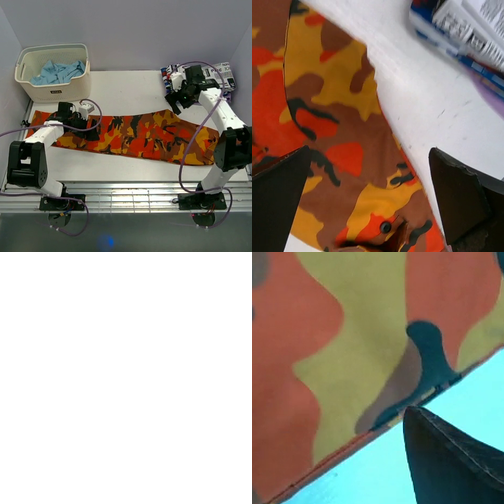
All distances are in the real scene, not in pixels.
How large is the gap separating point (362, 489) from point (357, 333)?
8.7 cm

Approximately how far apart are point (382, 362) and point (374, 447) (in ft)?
0.161

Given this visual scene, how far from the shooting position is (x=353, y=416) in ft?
0.691

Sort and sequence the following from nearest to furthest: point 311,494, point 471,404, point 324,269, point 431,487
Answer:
point 431,487 < point 324,269 < point 311,494 < point 471,404

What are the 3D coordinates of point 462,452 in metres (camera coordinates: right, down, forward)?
(0.019, 0.017, 0.104)

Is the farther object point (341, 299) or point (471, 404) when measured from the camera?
point (471, 404)

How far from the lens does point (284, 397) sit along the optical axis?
0.189 m

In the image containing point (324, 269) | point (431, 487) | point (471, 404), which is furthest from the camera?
point (471, 404)

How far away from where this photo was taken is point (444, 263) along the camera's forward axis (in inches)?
8.39

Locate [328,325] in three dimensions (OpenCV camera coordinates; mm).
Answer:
(-23, -24, 193)

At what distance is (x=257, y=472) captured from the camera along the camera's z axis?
18.8 cm

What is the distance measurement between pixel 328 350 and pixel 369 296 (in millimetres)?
31

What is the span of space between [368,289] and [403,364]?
0.137ft

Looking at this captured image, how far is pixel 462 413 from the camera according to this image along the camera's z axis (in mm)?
256

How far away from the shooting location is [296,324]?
0.607 ft

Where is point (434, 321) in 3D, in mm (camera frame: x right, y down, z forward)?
(27, -28, 217)

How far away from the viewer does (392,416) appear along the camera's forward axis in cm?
22.5

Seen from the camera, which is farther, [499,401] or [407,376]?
[499,401]

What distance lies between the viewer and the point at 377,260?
196 millimetres

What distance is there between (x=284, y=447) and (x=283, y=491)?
2.2cm

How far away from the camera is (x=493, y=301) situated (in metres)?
0.233

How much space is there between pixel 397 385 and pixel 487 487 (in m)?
0.132

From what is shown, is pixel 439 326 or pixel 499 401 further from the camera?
pixel 499 401
